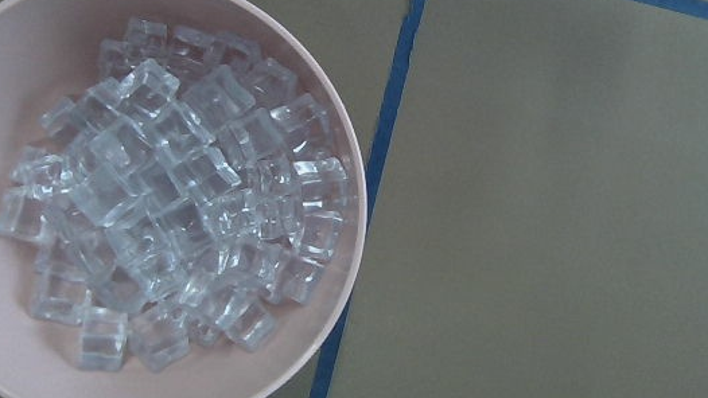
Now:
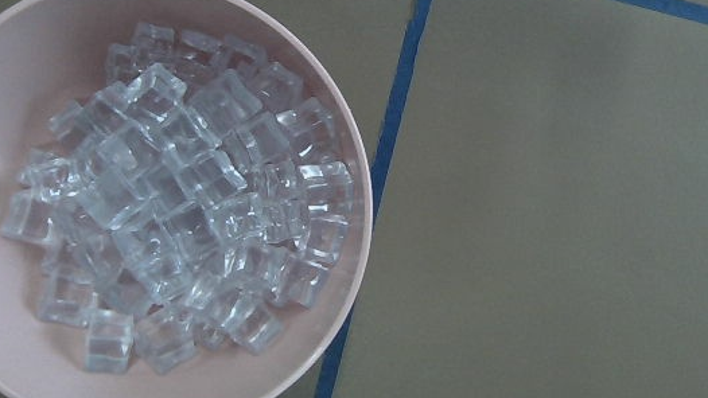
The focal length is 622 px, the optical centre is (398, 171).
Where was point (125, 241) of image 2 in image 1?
[119, 238]
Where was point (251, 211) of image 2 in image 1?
[245, 208]
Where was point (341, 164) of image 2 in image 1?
[335, 160]
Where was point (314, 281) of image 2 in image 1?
[309, 278]
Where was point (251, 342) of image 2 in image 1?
[245, 339]
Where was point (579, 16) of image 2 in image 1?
[576, 11]
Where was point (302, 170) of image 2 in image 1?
[296, 166]
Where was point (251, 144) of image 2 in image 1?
[244, 140]
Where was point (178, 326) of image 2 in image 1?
[172, 323]
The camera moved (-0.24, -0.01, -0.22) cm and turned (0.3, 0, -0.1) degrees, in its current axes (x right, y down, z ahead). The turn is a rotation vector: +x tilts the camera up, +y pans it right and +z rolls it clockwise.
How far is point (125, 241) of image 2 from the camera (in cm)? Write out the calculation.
Match in image 1: (119, 238)
Lens distortion: small
With the camera's turn undone = (119, 238) rotated by (-0.3, 0, 0.1) degrees = (119, 241)
Parallax in x = 119 - 125 = -6 px, too small to triangulate
Depth ~ 31.2 cm
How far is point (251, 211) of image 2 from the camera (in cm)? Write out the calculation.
Match in image 1: (245, 208)
Lens distortion: small
With the camera's turn undone = (245, 208) rotated by (-0.3, 0, 0.1) degrees = (245, 211)
Parallax in x = 245 - 251 = -6 px, too small to triangulate
Depth ~ 31.3 cm
